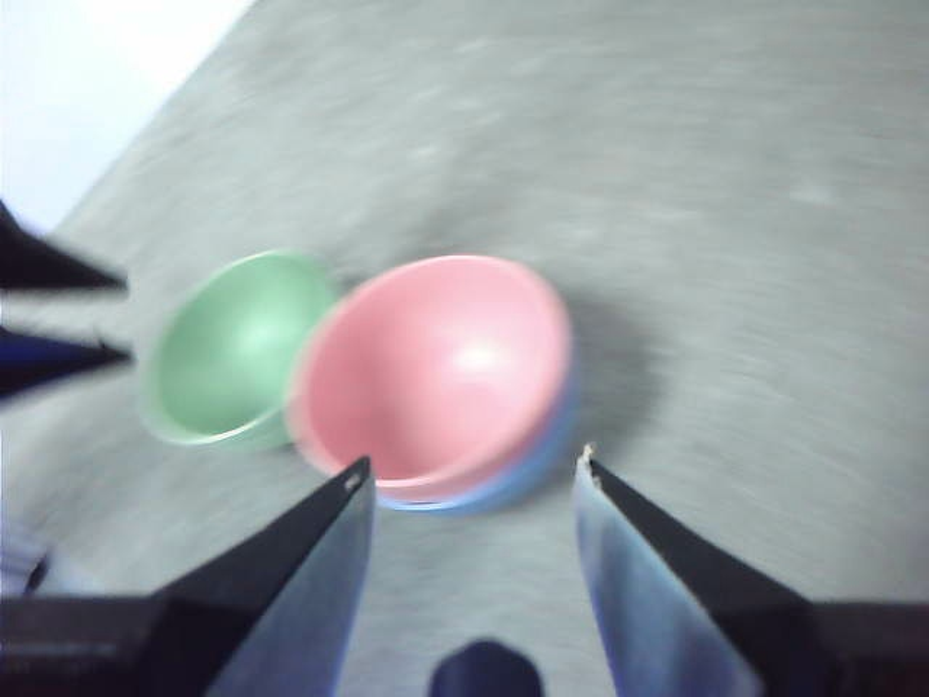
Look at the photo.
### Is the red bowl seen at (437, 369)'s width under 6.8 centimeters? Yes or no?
No.

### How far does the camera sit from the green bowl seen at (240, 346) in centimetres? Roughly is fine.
~50 centimeters.

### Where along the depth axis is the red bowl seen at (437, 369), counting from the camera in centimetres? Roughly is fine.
~41 centimeters.

